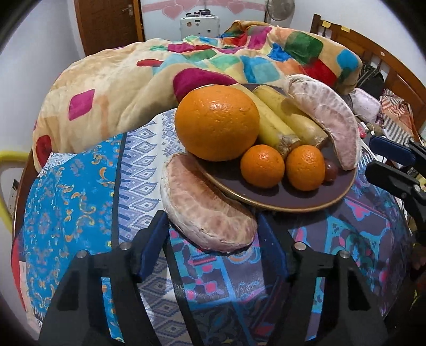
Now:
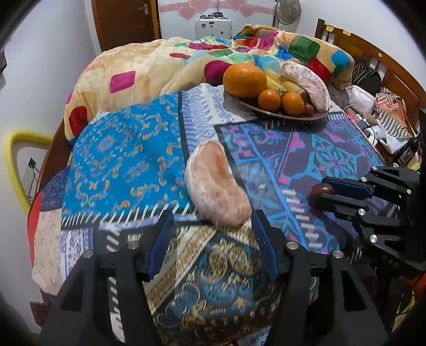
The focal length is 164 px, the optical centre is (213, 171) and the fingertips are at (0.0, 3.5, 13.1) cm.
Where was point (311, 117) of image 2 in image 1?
[333, 188]
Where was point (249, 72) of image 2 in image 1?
[224, 110]
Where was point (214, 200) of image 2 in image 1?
out of view
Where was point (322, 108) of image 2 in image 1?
[350, 166]
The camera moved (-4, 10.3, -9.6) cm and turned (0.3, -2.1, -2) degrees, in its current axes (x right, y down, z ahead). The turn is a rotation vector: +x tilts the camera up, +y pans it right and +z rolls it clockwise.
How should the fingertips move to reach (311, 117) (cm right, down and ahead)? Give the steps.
Same point in image 1: (333, 188)
Lens distortion: too large to triangulate
Depth ~ 21.3 cm
Right of the camera ~ 15.4 cm
Down from the camera ~ -8.5 cm
Offset = (right, down, depth) - fingertips = (15.4, -8.5, 21.3) - (0.0, 3.5, 13.1) = (15.4, -12.0, 8.2) cm
Between the fingers? no
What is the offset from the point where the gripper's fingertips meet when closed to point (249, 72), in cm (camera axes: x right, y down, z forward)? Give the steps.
Same point in image 1: (224, 110)
Lens distortion: too large to triangulate
Depth ~ 19.9 cm
Right of the camera ~ 5.1 cm
Down from the camera ~ -14.2 cm
Offset = (right, down, depth) - fingertips = (5.1, -14.2, 19.9) - (0.0, 3.5, 13.1) = (5.1, -17.7, 6.8) cm
Between the fingers? no
